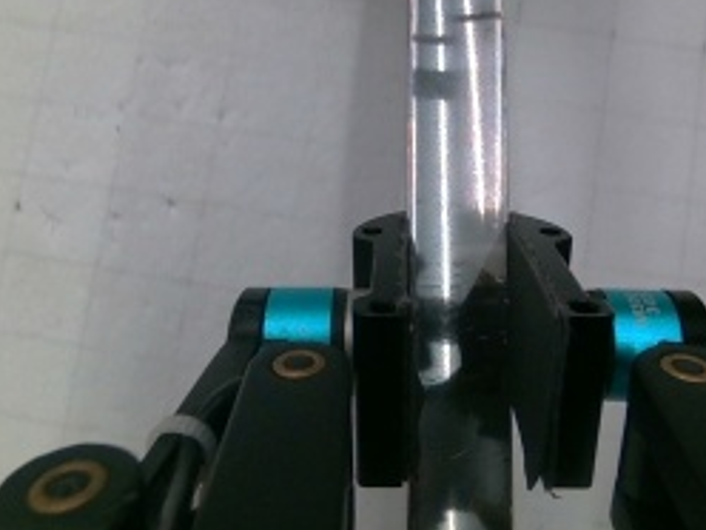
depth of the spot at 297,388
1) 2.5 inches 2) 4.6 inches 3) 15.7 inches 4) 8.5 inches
1)

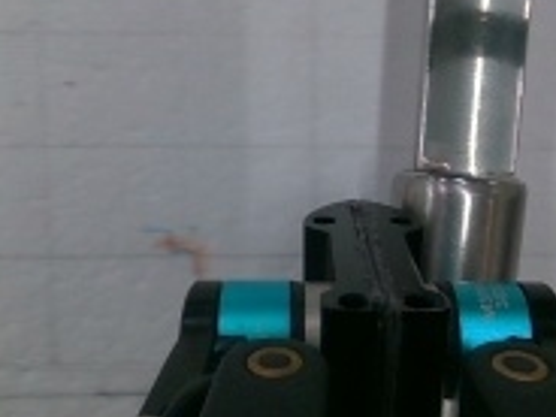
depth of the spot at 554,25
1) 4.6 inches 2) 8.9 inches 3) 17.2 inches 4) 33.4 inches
1)

